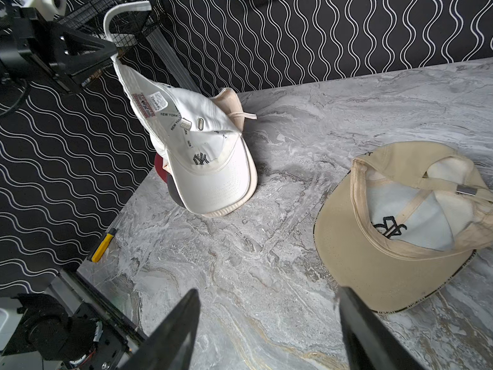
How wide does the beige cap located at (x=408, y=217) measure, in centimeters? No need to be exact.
I'd put it at 26 centimetres.
